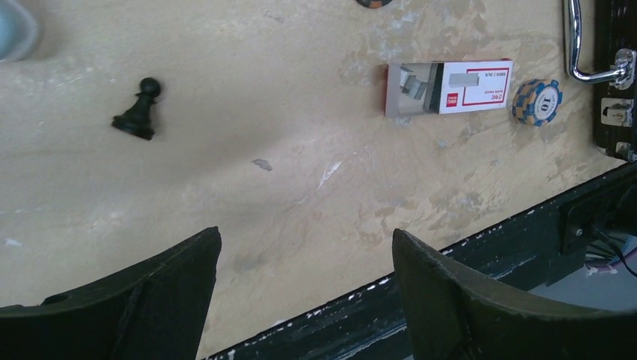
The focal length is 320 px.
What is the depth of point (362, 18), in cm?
20.9
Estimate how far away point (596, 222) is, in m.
0.37
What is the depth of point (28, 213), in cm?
17.8
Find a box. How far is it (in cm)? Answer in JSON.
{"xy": [432, 88], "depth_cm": 23.8}
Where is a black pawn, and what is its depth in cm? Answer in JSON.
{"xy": [131, 123], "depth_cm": 16.5}
